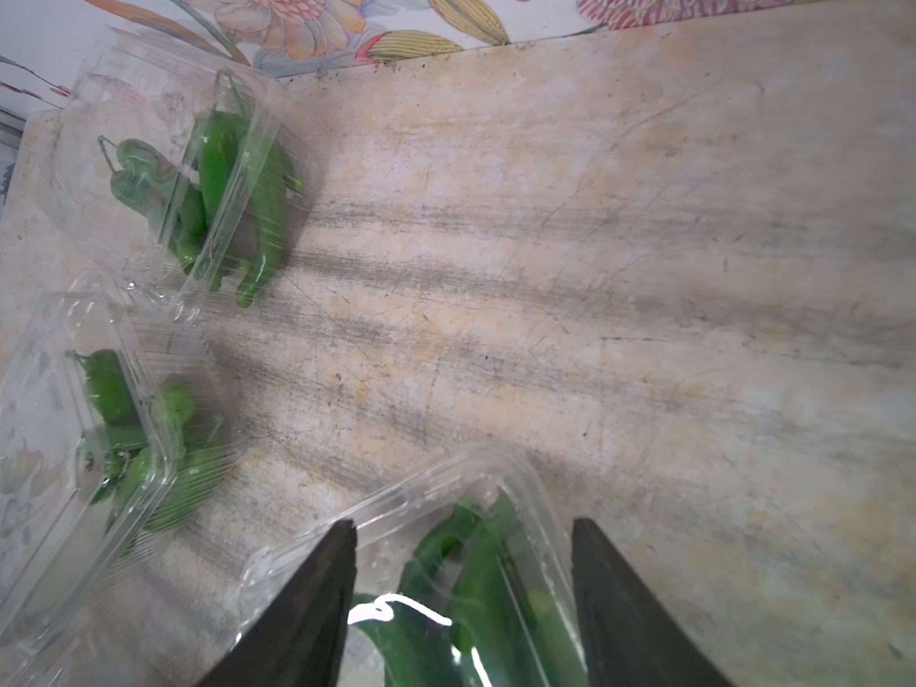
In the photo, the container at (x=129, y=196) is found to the left of the gripper.
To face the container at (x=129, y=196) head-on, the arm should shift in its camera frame up.
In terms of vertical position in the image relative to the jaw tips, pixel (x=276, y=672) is further down.
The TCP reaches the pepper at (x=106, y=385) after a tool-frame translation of 202 millimeters left, 36 millimeters down and 117 millimeters forward.
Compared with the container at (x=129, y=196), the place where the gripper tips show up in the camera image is lower.
